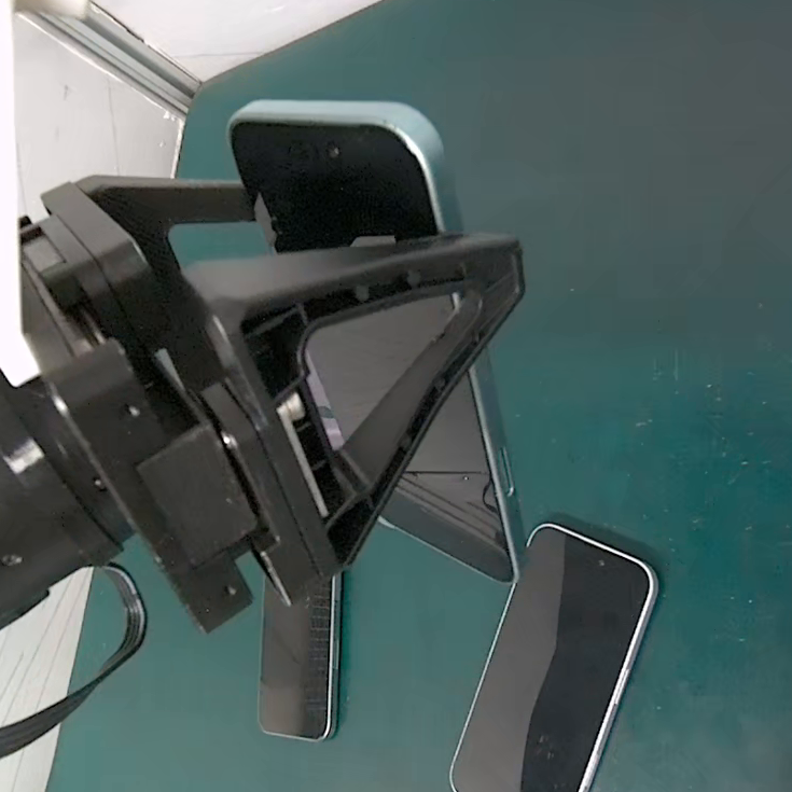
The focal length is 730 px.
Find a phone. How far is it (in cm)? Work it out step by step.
Pixel: (569, 638)
Edge pixels: (485, 671), (613, 715)
Span in the image = sqrt((613 - 485)^2 + (715 - 671)^2) = 135 px
Real span: about 7.0 cm
Distance = focal length * real span / span in the image = 730 * 7.0 / 135 = 37.9 cm
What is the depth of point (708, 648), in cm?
33.3
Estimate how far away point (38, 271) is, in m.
0.154
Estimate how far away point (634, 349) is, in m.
0.382
